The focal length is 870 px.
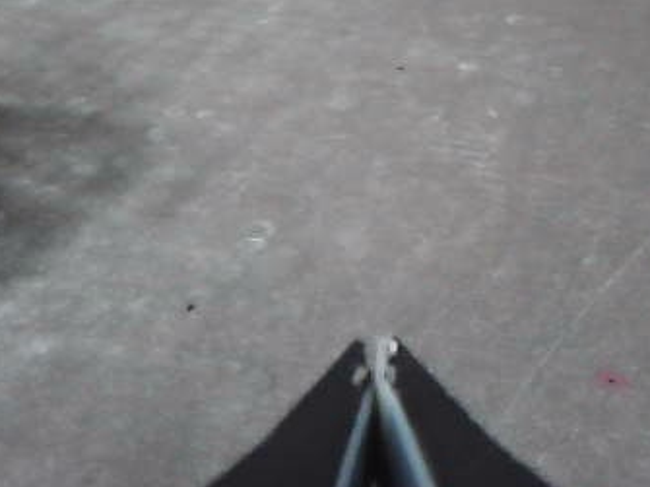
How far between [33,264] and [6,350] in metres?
0.05

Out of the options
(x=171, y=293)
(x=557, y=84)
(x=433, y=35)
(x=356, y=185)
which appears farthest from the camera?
(x=433, y=35)

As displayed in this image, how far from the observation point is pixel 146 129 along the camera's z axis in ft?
1.54

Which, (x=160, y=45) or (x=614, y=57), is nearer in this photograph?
(x=614, y=57)

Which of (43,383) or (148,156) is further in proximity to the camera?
(148,156)

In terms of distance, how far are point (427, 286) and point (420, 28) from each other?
276mm

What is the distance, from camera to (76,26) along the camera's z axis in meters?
0.60

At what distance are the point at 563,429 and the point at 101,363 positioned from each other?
16.2cm

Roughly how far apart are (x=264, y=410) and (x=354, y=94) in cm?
24.1

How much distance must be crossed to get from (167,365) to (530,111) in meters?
0.25

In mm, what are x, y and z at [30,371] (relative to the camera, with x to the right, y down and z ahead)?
(-104, 45, 321)

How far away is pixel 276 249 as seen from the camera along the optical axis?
0.37 m

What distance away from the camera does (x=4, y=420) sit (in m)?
0.30

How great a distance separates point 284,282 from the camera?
1.159ft

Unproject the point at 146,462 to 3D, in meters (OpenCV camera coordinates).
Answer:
(-0.056, 0.069, 0.284)

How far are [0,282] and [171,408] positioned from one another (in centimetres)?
10.9

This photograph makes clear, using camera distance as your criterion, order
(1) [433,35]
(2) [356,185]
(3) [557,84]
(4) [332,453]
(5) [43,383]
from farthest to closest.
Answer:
(1) [433,35] > (3) [557,84] > (2) [356,185] > (5) [43,383] > (4) [332,453]

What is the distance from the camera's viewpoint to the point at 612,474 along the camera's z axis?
266 mm

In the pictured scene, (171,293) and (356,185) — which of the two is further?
(356,185)

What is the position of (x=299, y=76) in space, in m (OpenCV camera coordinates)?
(-0.015, -0.099, 0.514)

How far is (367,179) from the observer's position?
1.360 feet

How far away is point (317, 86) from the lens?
0.50 m

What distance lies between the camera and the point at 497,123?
45.4 centimetres
